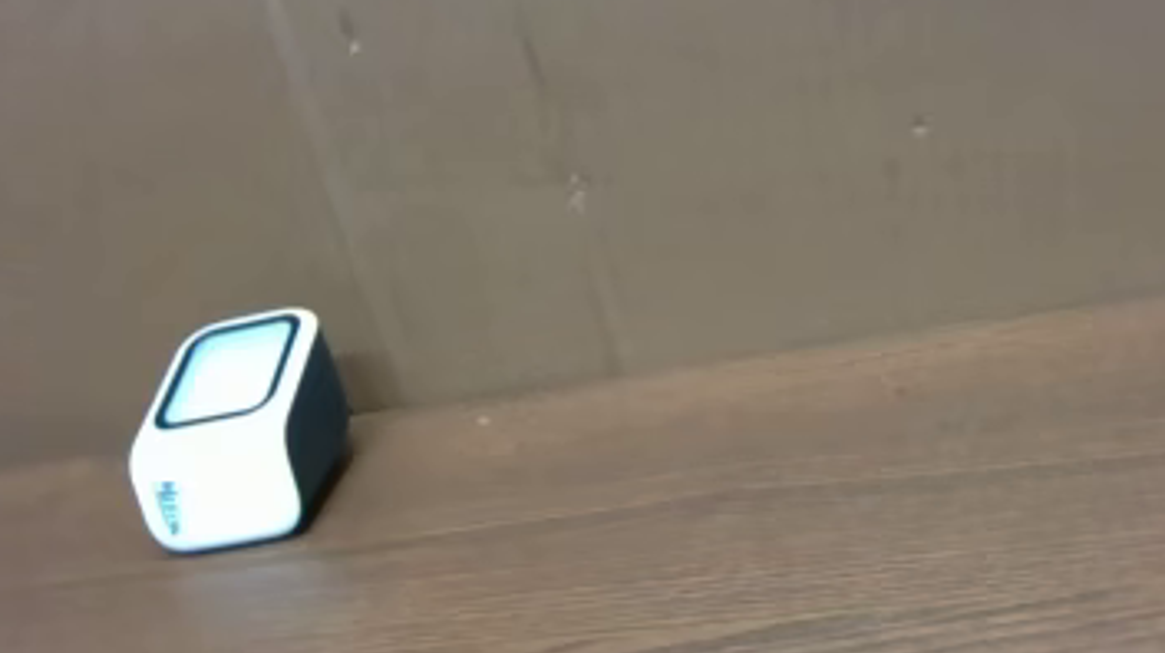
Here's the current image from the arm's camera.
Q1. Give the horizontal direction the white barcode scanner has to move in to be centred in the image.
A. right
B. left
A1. A

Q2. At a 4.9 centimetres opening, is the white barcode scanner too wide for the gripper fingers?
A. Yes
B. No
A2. A

